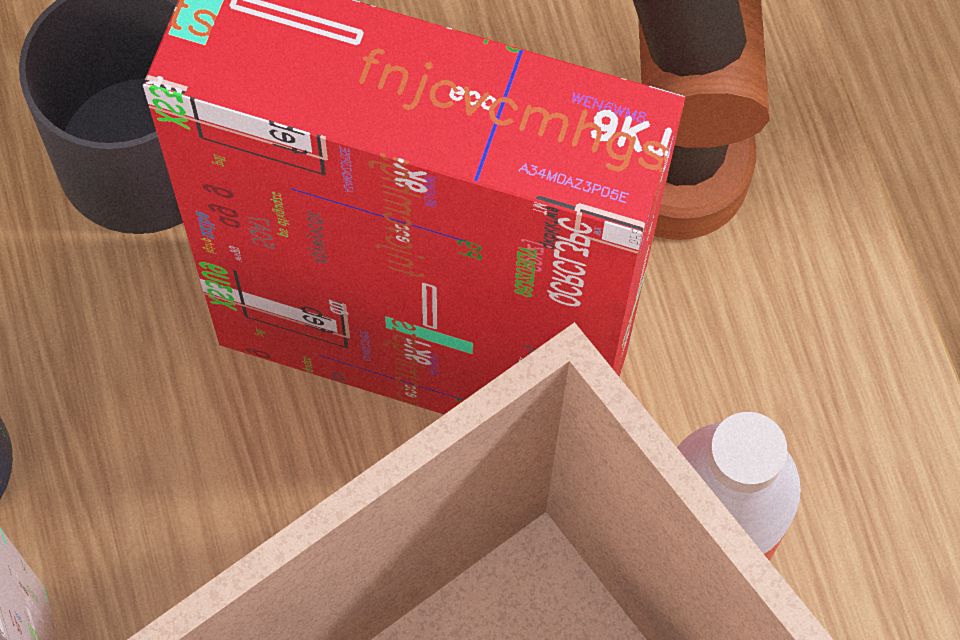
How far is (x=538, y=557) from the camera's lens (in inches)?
40.44

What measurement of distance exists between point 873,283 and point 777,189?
68mm

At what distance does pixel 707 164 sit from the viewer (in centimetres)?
104.3

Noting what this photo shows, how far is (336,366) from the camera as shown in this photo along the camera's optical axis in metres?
1.037

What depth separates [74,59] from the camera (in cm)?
106.6

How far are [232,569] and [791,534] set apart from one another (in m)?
0.336

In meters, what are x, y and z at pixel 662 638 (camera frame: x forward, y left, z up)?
(0.983, -0.083, -0.145)

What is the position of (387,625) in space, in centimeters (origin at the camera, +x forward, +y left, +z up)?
(101.1, 4.3, -14.3)

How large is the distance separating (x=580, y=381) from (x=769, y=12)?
369 millimetres

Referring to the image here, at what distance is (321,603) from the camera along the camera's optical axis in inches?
35.05

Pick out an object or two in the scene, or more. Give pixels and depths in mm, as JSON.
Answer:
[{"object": "mug", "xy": [104, 103], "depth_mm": 1107}]

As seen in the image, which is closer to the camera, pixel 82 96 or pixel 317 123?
pixel 317 123

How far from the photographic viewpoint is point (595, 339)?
2.935ft

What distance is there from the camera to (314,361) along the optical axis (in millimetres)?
1041

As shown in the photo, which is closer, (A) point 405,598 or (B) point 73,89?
(A) point 405,598

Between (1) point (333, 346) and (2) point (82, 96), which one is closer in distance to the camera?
(1) point (333, 346)

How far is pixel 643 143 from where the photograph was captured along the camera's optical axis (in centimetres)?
79.3

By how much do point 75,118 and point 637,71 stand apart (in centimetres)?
28.9
